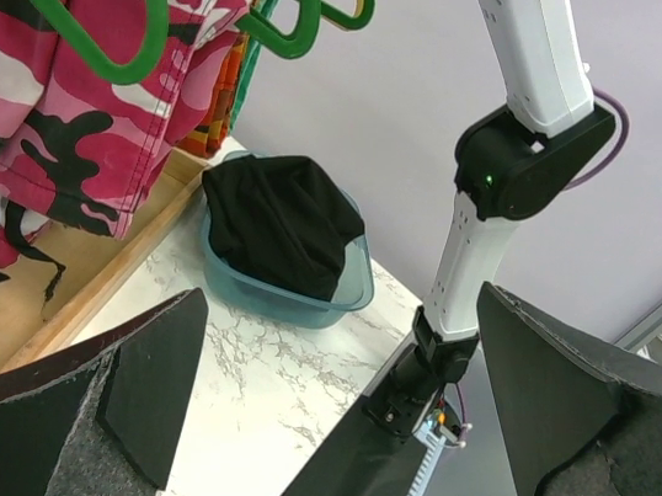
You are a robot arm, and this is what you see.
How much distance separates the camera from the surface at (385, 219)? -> 39.0 inches, roughly.
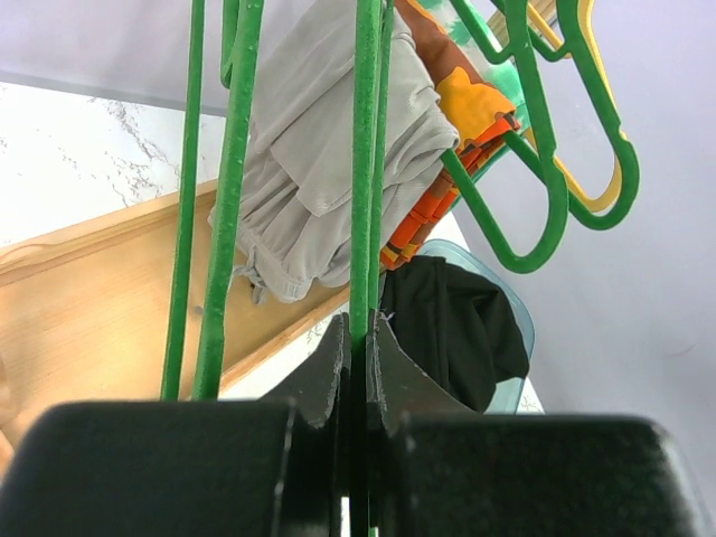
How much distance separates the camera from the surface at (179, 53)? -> 25.0 inches, roughly.
